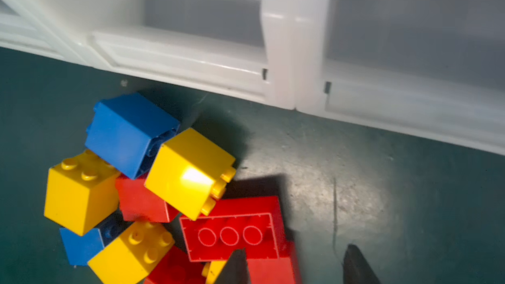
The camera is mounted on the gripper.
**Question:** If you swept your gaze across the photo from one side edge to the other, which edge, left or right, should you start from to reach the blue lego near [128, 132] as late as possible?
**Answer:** right

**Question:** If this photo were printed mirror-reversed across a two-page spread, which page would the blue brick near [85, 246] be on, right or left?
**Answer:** right

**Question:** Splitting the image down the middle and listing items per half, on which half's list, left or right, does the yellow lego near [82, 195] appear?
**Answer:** left

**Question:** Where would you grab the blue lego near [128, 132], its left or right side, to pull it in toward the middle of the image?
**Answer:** right

